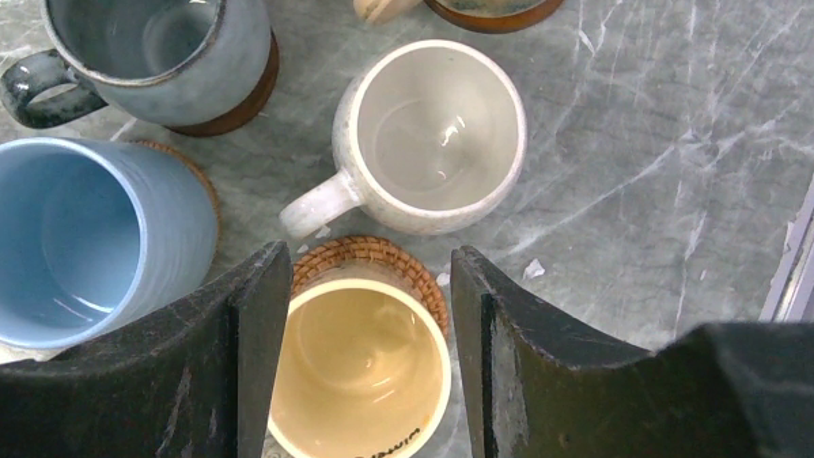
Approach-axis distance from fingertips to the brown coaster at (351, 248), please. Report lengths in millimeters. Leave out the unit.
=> 92
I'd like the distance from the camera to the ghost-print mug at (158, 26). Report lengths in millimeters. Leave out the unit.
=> 305
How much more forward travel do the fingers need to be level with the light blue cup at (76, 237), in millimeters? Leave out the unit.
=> 89
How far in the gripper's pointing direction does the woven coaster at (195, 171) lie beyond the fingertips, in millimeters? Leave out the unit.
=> 123
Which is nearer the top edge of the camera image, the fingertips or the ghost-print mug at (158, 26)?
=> the ghost-print mug at (158, 26)
